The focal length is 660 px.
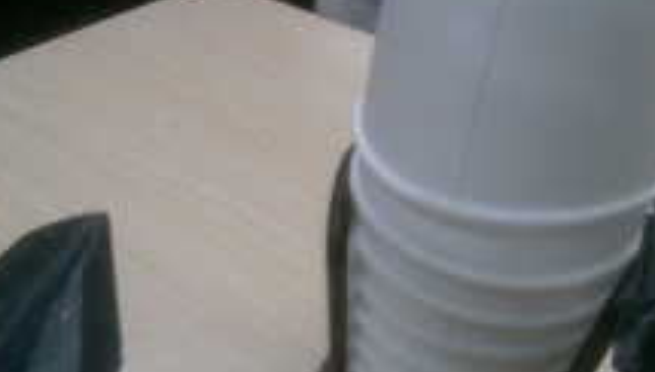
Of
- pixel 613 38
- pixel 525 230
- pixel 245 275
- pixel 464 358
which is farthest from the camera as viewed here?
pixel 245 275

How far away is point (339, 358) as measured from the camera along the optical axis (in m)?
0.23

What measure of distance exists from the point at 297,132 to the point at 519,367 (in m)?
0.29

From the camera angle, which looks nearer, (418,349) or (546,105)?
(546,105)

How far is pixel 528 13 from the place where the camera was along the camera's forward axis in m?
0.14

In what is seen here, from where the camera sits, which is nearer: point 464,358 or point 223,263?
point 464,358

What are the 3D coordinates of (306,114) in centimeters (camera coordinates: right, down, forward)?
(-1.5, -5.1, 47.7)

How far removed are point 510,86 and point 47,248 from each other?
10.2cm

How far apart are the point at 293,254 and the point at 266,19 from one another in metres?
0.31

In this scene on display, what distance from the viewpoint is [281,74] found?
1.717ft

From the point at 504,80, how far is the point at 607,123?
0.03 m

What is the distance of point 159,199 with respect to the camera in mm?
398

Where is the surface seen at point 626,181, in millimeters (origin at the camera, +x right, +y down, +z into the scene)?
(71, -1, 158)

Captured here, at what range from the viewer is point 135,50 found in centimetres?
55.1

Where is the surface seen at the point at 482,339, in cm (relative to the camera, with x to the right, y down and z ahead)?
(4.3, 4.2, 18.2)

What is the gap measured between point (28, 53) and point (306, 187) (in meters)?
0.29

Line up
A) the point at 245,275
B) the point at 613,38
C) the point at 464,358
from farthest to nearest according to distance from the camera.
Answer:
the point at 245,275, the point at 464,358, the point at 613,38

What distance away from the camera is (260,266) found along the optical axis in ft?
1.16

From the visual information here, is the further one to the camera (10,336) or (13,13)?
(13,13)

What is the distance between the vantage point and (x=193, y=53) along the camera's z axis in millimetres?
550

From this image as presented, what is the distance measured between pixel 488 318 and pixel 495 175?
1.68 inches

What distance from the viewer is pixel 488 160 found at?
0.507 ft

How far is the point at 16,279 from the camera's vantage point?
75 millimetres
